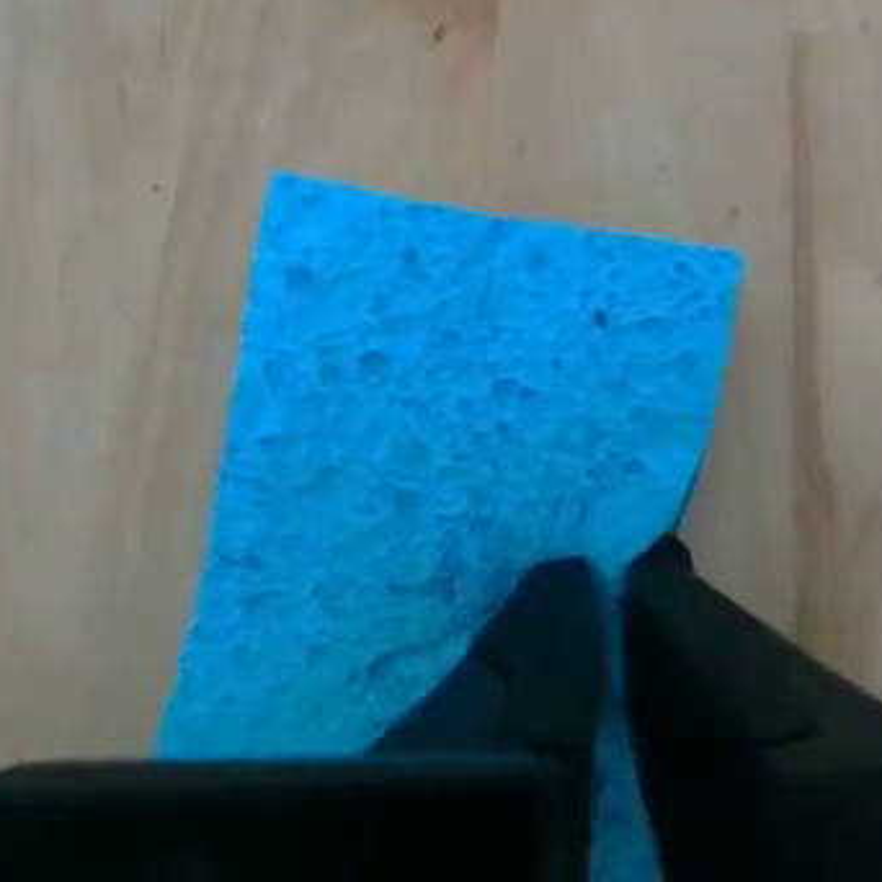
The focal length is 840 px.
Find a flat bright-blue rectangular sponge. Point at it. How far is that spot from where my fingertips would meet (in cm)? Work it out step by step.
Where the fingertips would meet: pixel (592, 572), depth ≈ 11.0 cm
Flat bright-blue rectangular sponge: pixel (460, 473), depth ≈ 9.4 cm
Forward = object depth − fingertip depth = 9.4 − 11.0 = -1.6 cm
Right of the fingertips ≈ -1.6 cm
Down from the fingertips ≈ -1.4 cm
Distance = √(forward² + right² + down²) = √((-1.6)² + (-1.6)² + (-1.4)²) = 2.7 cm
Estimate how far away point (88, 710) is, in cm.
9.5
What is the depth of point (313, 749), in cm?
9.1
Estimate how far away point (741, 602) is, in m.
0.098
